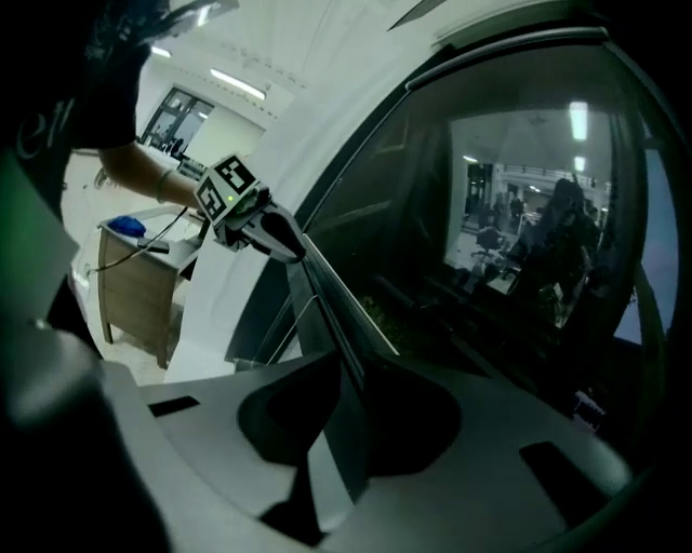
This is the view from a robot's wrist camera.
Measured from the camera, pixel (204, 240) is 17.8 inches away.
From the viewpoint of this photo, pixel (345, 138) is 19.1 inches away.
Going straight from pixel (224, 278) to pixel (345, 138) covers 26.3 inches.
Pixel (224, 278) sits 20.8 inches from the camera.
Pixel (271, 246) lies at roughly 9.4 inches from the camera.
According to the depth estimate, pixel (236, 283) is 21.7 inches from the camera.
